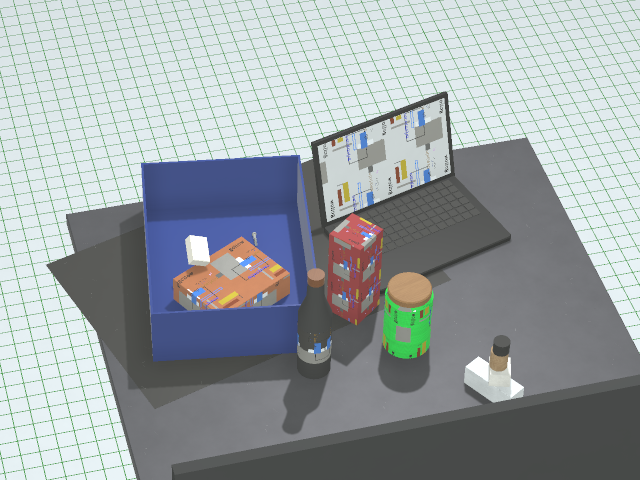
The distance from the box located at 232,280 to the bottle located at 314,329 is 0.25 m.
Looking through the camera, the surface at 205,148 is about 5.53 m away.
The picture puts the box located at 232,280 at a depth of 3.93 m.
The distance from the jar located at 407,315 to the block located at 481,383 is 0.18 m.
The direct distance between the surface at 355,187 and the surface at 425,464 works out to 0.98 m.
